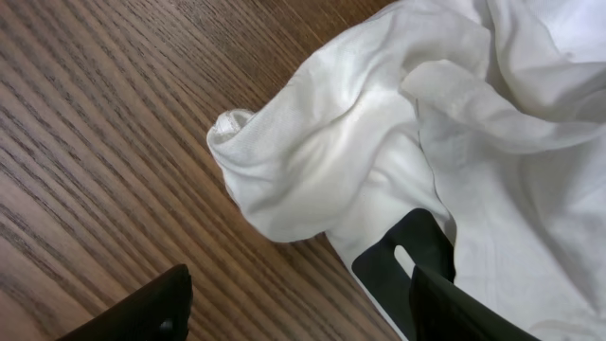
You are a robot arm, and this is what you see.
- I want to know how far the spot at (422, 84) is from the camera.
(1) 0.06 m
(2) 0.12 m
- (2)
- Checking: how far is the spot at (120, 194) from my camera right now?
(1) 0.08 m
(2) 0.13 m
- (2)
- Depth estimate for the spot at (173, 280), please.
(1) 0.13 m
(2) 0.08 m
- (2)
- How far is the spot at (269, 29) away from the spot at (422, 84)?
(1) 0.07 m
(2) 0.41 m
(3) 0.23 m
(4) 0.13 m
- (1)
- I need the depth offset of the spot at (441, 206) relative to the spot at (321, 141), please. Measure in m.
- 0.02 m
